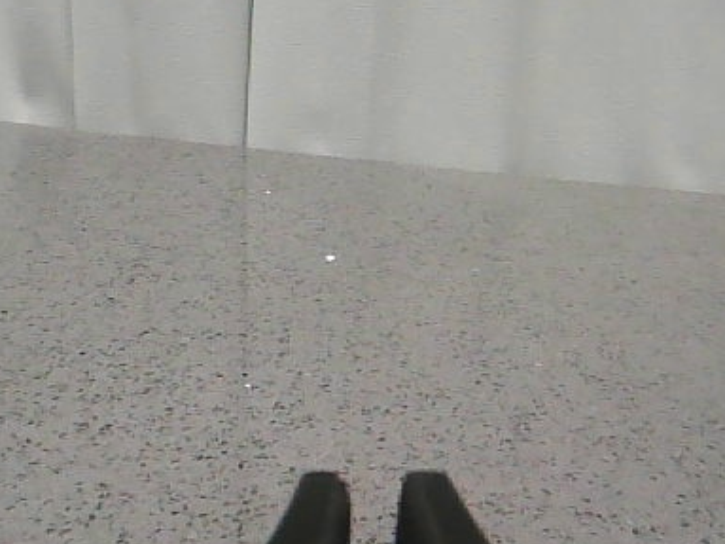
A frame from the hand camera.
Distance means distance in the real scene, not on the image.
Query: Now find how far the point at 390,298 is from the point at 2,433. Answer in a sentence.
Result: The estimated distance from the point at 390,298 to the point at 2,433 is 17.9cm.
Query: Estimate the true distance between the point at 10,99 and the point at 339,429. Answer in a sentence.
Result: A string stretched from the point at 10,99 to the point at 339,429 would measure 44.5cm.
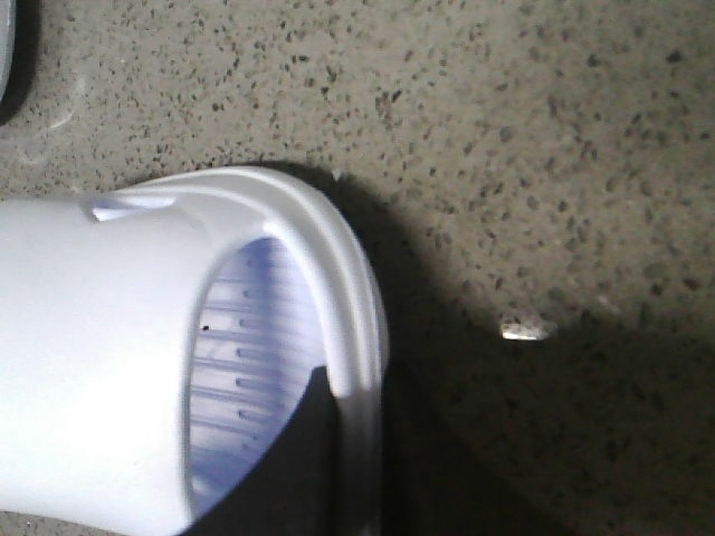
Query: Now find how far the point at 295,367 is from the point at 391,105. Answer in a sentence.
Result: The estimated distance from the point at 295,367 to the point at 391,105 is 7.1cm.
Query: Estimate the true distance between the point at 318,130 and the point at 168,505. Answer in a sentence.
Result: A string stretched from the point at 318,130 to the point at 168,505 would measure 9.9cm.
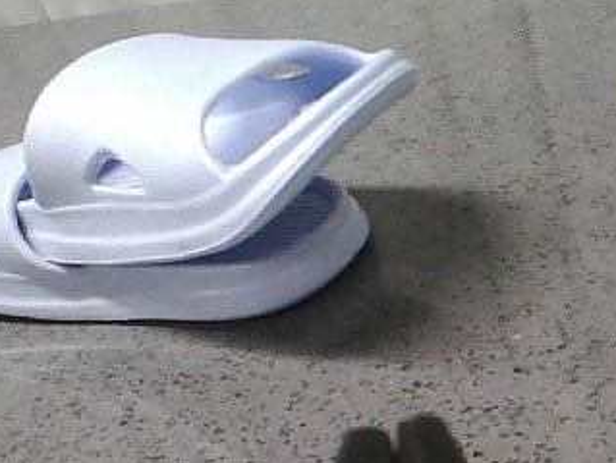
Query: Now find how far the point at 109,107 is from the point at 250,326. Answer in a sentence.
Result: The estimated distance from the point at 109,107 to the point at 250,326 is 9.6cm.
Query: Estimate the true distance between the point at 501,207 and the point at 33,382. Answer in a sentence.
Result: A string stretched from the point at 501,207 to the point at 33,382 would measure 19.1cm.
